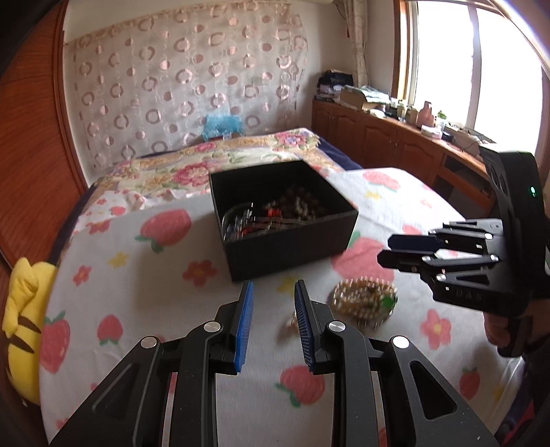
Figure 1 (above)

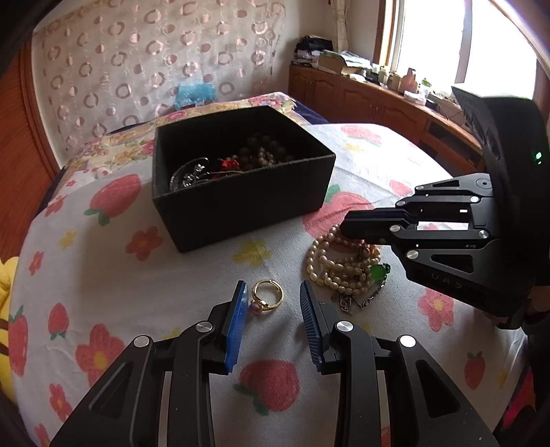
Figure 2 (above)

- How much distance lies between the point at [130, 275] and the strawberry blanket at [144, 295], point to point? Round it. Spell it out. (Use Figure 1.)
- four centimetres
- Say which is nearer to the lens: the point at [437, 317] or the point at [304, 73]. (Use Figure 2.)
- the point at [437, 317]
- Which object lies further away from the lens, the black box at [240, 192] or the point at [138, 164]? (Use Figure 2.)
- the point at [138, 164]
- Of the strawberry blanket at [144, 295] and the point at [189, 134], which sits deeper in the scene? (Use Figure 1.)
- the point at [189, 134]
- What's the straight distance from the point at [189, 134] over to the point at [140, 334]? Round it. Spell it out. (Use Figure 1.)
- two hundred three centimetres
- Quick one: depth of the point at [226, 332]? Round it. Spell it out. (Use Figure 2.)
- seven centimetres
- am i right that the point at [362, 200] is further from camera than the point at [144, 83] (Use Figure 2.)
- no
